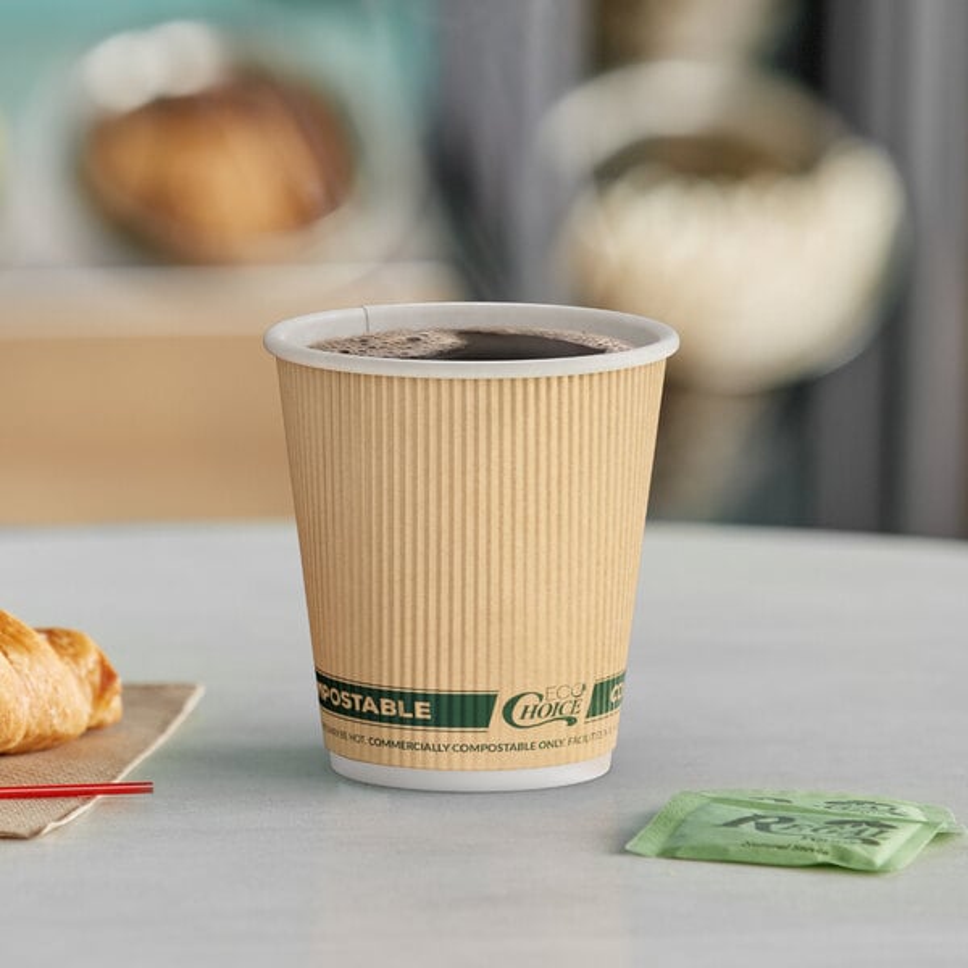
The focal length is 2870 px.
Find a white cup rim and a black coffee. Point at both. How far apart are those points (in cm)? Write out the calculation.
White cup rim: pixel (470, 315), depth ~ 65.5 cm
Black coffee: pixel (475, 346), depth ~ 62.1 cm
Gap in the image plane ~ 0.9 cm
Depth gap = 65.5 - 62.1 = 3.4 cm
Distance = sqrt(gap in the image plane**2 + depth gap**2) = sqrt(0.9**2 + 3.4**2) = 3.5 cm
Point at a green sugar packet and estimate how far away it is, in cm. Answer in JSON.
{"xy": [794, 830], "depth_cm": 57.6}
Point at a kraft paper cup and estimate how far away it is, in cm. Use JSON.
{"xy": [468, 541], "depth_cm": 60.5}
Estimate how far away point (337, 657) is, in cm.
61.8
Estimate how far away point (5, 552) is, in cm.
86.5
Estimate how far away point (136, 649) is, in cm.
74.1
